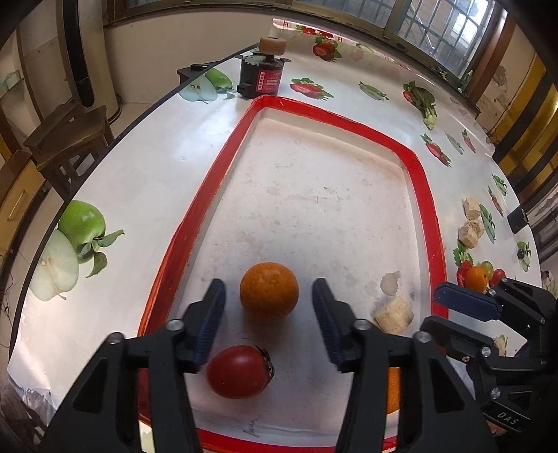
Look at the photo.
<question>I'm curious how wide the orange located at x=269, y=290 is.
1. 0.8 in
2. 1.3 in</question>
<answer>2.</answer>
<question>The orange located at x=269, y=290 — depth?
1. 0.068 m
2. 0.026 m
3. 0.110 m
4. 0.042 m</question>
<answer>3.</answer>
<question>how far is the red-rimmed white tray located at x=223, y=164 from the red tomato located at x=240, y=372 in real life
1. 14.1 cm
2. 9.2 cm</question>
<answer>1.</answer>
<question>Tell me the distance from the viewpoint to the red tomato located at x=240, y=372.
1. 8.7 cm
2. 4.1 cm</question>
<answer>1.</answer>
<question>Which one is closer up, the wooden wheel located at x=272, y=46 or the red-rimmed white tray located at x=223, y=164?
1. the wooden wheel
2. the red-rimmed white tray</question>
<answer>2.</answer>
